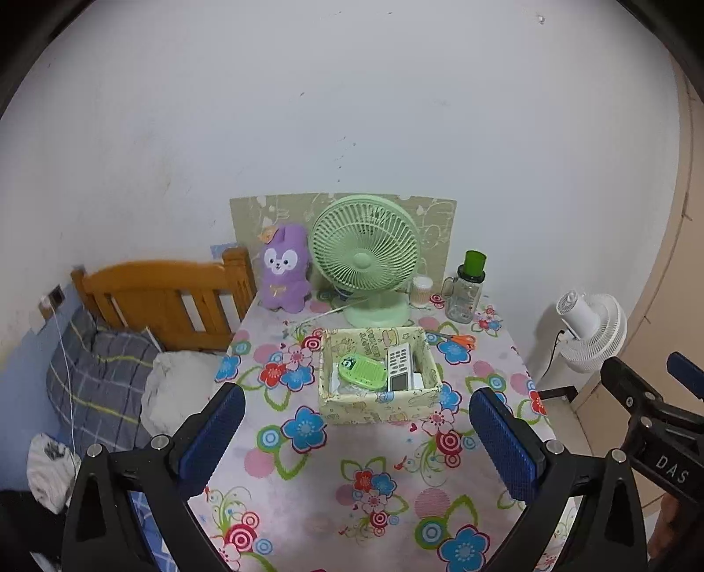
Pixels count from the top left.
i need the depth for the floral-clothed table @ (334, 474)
approximately 383 mm
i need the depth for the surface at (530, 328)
approximately 900 mm
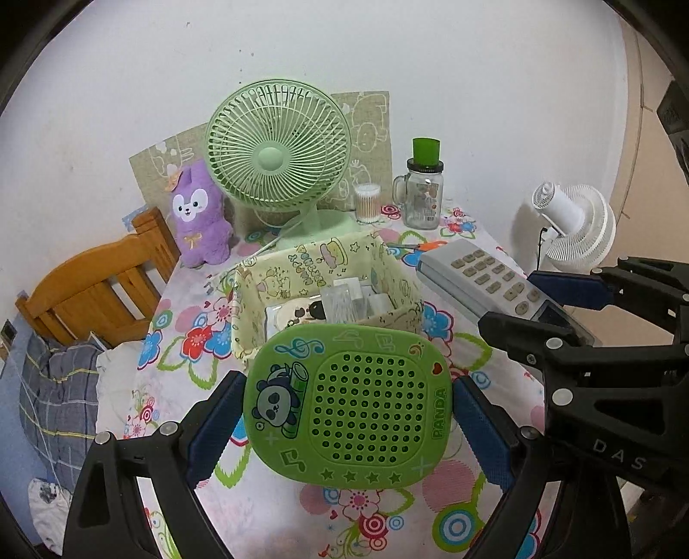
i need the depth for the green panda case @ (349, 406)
approximately 106 mm
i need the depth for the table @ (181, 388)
approximately 319 mm
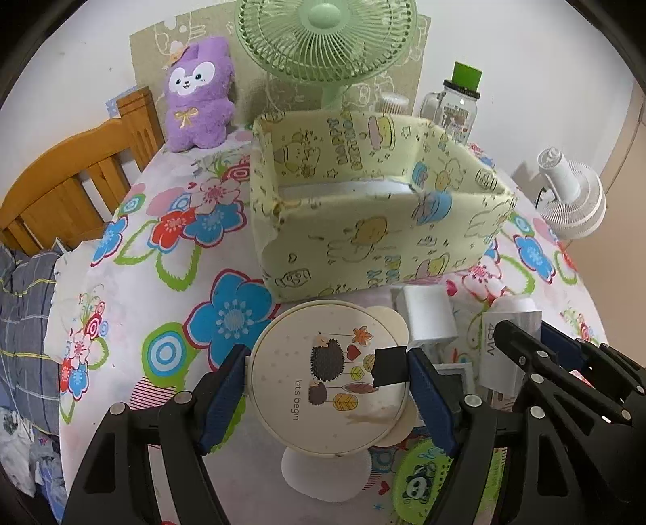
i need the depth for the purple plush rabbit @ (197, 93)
approximately 280 mm
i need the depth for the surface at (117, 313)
approximately 182 mm
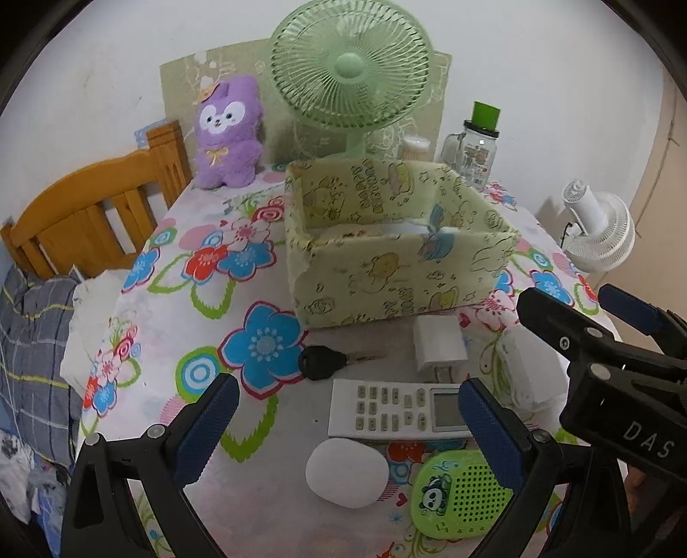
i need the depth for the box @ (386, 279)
approximately 197 mm
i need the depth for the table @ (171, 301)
approximately 254 mm
